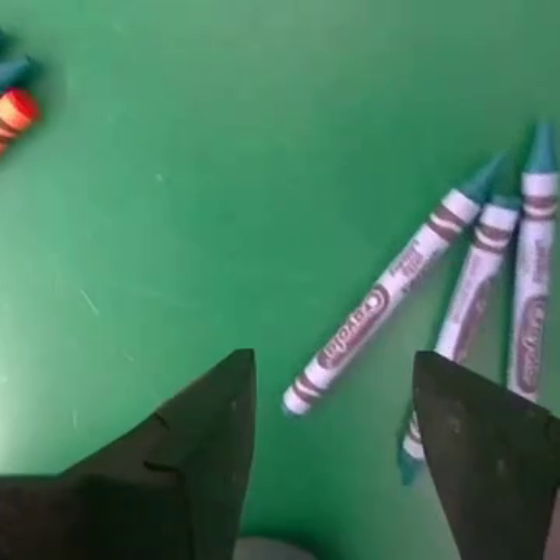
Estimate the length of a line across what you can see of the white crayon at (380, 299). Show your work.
Real span ≈ 9.0 cm
Endpoints: (285, 411), (498, 162)
Span in pixels = sqrt((498 - 285)^2 + (411 - 162)^2) = 328 px
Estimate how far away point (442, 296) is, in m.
0.139
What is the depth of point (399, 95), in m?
0.123
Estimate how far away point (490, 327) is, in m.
0.139
